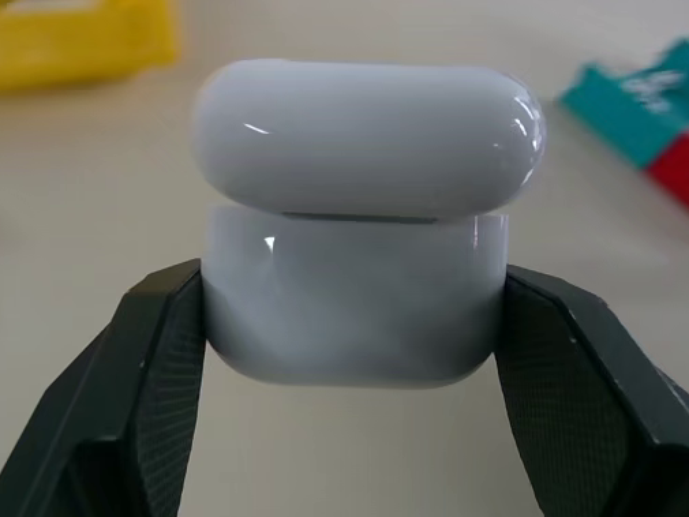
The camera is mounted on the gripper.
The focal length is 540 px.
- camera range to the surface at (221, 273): 9 centimeters.
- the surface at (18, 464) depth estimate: 6 centimeters.
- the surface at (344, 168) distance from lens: 7 centimeters.
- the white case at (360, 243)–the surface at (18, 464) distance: 5 centimeters.
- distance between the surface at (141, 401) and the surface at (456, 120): 5 centimeters.
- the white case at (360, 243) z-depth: 8 centimeters.
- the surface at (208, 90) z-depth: 8 centimeters.
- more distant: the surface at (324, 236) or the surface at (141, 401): The surface at (324, 236).
